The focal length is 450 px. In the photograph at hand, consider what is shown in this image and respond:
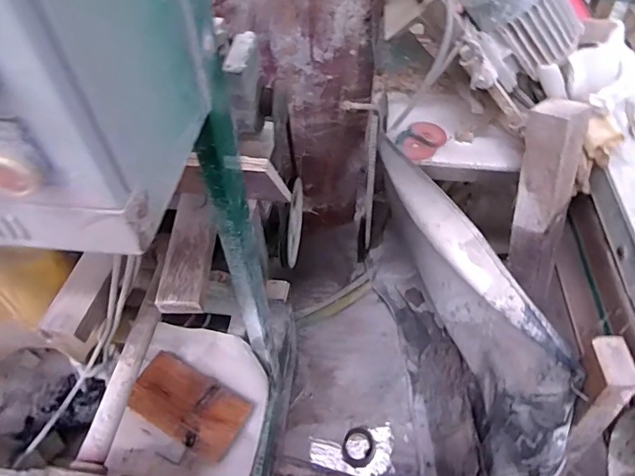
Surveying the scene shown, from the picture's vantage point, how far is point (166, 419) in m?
0.903

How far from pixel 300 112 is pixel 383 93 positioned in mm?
242

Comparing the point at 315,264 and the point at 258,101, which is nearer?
the point at 258,101

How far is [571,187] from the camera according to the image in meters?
0.885

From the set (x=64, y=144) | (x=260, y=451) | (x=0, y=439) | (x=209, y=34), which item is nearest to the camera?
(x=64, y=144)

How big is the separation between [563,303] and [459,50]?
0.616 m

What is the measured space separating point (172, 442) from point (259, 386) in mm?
186

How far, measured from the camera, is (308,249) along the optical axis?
163.9 cm

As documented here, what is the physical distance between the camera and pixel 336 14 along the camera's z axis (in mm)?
981

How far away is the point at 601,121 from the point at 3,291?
1.058 meters

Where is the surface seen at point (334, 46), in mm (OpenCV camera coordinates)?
(40, -455, 1044)

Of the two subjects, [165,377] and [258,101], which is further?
[165,377]

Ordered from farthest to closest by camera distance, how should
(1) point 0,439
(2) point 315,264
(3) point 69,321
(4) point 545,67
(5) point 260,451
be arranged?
(2) point 315,264 → (1) point 0,439 → (5) point 260,451 → (4) point 545,67 → (3) point 69,321

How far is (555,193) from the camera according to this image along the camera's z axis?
2.843ft

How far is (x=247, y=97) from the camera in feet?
2.372

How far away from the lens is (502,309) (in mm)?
815

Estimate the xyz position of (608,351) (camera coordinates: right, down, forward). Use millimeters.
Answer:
(436, 169, 665)

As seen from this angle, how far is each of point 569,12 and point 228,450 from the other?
1022mm

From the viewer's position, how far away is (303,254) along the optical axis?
5.357 feet

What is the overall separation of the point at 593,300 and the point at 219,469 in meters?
0.846

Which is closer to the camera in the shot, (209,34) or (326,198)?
(209,34)

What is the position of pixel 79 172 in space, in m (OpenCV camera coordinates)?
(-0.136, -0.038, 0.265)

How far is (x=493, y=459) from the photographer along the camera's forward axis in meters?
1.009
